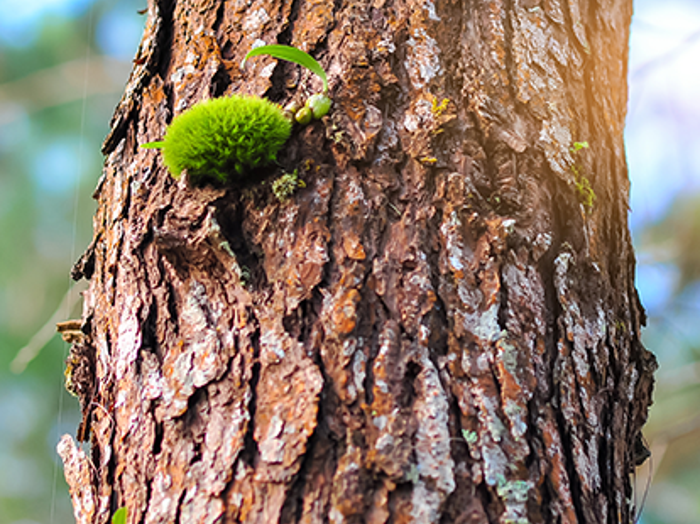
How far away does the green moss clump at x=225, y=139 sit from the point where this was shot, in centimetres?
42.4 cm

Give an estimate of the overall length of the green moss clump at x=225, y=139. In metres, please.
0.069 m

